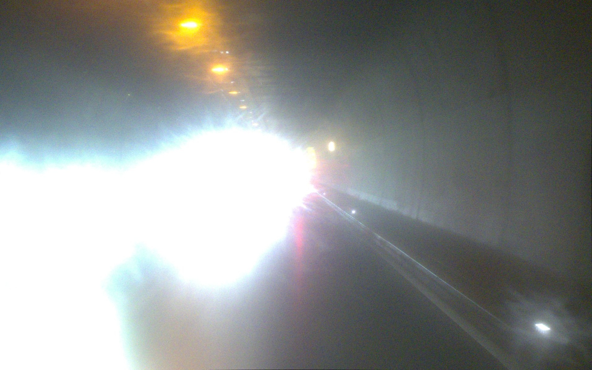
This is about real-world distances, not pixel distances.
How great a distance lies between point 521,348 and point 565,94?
5.66 metres

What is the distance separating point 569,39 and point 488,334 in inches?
167

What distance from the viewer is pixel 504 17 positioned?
53.5 ft

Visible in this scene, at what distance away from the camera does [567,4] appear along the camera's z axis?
12634mm

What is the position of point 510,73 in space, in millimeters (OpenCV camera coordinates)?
(3439, -1707, 16797)

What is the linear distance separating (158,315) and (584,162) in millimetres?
5525

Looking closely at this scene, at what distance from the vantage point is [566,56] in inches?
525

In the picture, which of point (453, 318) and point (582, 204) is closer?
point (453, 318)

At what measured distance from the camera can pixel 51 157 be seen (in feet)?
49.3

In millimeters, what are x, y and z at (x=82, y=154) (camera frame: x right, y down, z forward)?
(-3036, -390, 15133)

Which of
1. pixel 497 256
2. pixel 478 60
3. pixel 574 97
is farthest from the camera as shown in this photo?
pixel 478 60

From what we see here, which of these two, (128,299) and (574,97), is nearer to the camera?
(128,299)

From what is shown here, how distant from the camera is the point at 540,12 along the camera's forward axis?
14164mm

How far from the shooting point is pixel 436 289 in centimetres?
1344

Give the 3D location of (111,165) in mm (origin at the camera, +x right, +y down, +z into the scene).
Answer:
(-2618, -232, 15181)

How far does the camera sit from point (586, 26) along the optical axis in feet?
40.4

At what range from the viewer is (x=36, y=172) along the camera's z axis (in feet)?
49.2

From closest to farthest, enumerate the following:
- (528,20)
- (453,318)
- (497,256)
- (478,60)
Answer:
(453,318) < (528,20) < (497,256) < (478,60)

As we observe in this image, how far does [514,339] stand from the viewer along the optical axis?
948 cm

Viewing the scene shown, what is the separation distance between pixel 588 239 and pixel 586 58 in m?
2.11

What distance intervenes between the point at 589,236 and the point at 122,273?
6597 mm

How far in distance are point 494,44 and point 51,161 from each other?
7.33m

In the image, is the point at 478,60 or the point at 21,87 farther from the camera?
the point at 21,87
